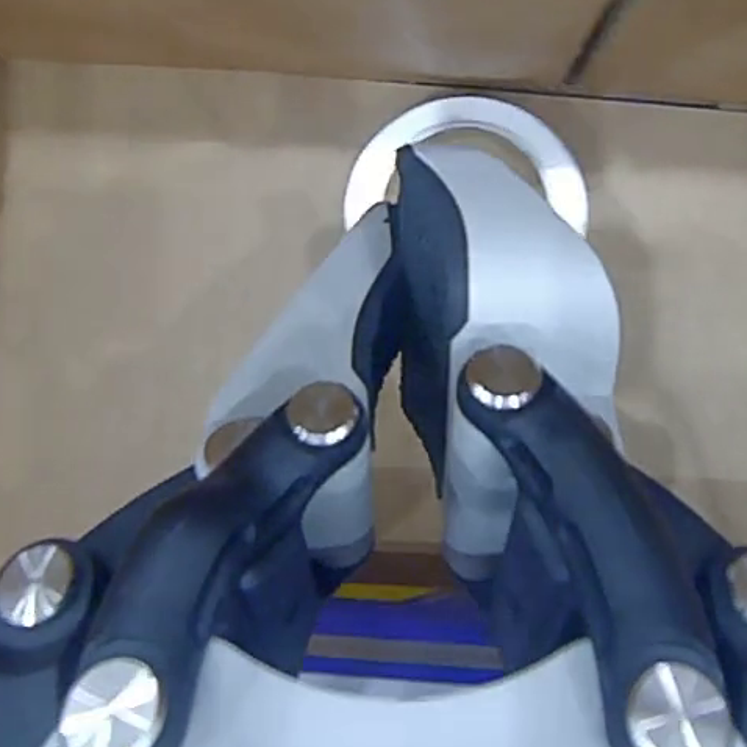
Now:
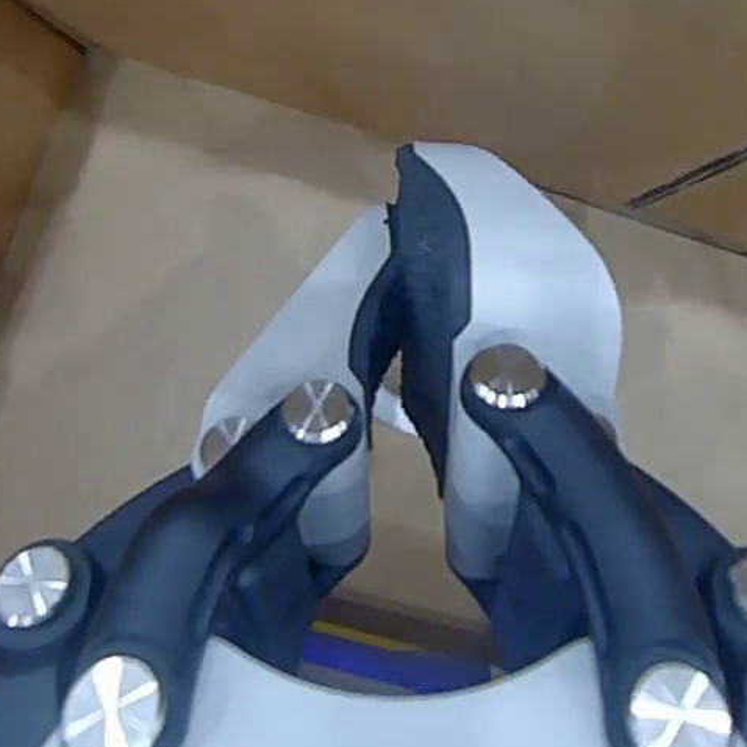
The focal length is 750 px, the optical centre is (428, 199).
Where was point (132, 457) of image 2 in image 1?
[126, 449]
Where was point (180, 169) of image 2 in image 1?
[99, 154]
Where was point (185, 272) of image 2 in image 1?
[130, 258]
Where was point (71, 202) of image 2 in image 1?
[4, 213]
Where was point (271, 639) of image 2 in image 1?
on the gripper
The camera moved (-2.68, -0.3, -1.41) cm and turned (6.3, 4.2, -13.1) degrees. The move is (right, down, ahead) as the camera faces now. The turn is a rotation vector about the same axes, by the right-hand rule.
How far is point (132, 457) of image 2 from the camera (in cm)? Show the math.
Same point in image 1: (126, 449)
Lens distortion: small
Corrected for the turn = (126, 449) rotated by (-6.3, -4.2, 13.1) degrees = (-16, 466)
Disparity in x = -16 - 132 = -148 px
Pixels from centre = -16 - 428 = -444 px
Depth = (focal length * move right - pixels from centre * move ahead) / disparity = (750 * (-2.68) - (-444) * (-1.41)) / (-148) = (-2010 - 626.04) / (-148) = -2636.04 / (-148) = 17.8 cm
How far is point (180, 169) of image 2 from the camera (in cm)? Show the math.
Same point in image 1: (99, 154)
Lens distortion: small
Corrected for the turn = (99, 154) rotated by (-6.3, -4.2, 13.1) degrees = (44, 154)
Disparity in x = 44 - 180 = -136 px
Pixels from centre = 44 - 428 = -384 px
Depth = (focal length * move right - pixels from centre * move ahead) / disparity = (750 * (-2.68) - (-384) * (-1.41)) / (-136) = (-2010 - 541.44) / (-136) = -2551.44 / (-136) = 18.8 cm
